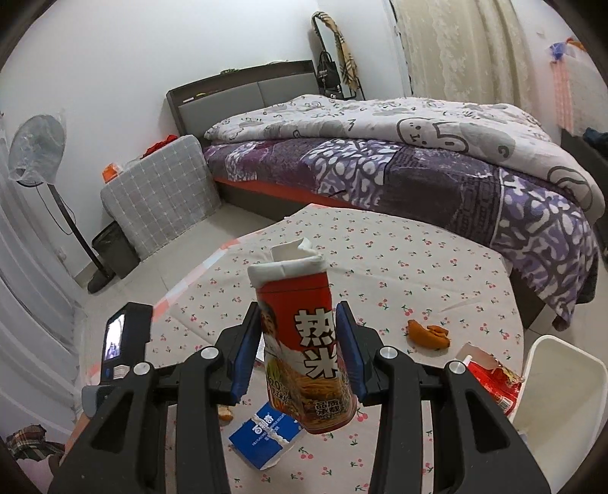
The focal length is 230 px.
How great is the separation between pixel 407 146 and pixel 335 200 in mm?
259

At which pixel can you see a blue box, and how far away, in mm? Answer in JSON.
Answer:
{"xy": [261, 440], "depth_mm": 191}

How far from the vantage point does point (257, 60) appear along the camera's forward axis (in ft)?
5.120

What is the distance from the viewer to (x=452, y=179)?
377 mm

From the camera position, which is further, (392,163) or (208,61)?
(208,61)

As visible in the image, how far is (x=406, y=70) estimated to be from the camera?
1.722 meters

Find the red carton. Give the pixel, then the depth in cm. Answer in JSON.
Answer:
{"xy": [304, 353], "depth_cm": 8.6}

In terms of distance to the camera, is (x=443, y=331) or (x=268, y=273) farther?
(x=443, y=331)

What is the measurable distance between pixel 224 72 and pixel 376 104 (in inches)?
47.55

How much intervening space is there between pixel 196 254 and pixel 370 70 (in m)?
2.606

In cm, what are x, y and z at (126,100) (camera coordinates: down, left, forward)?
(-109.3, 124.7, 106.5)

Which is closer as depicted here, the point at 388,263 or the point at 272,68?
the point at 388,263

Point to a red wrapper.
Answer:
(490, 376)

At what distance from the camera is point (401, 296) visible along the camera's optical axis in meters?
0.307

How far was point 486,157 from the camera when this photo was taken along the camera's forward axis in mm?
381

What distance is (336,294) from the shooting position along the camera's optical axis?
346mm

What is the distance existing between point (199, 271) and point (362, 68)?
278.9 cm

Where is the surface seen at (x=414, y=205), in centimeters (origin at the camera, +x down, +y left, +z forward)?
(-10.1, -24.6, 45.6)

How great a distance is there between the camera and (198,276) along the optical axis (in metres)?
0.476

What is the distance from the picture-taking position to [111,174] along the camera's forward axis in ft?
3.068
